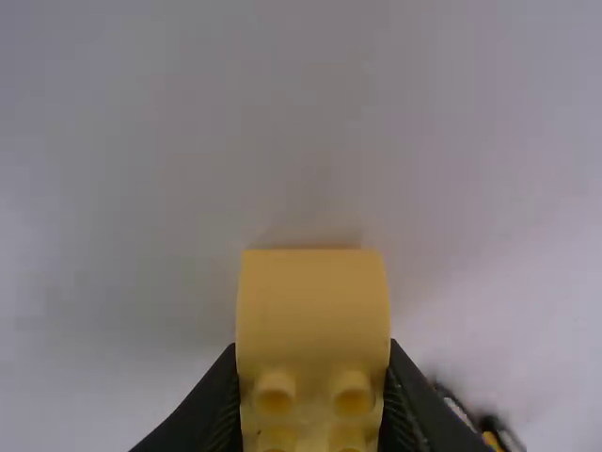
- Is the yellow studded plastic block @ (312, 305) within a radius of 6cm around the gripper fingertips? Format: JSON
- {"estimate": true}
